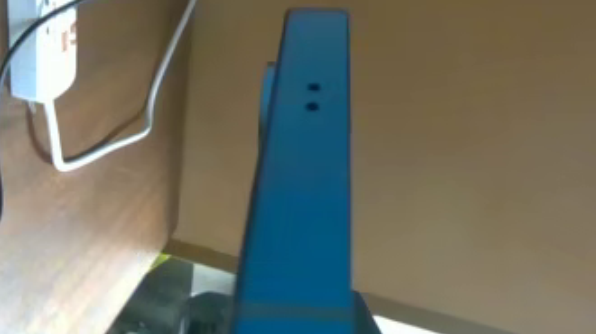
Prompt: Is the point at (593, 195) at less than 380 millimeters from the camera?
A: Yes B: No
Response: B: No

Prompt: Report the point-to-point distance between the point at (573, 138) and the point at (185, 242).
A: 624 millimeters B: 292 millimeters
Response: A: 624 millimeters

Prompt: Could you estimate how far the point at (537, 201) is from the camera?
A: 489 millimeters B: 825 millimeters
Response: B: 825 millimeters

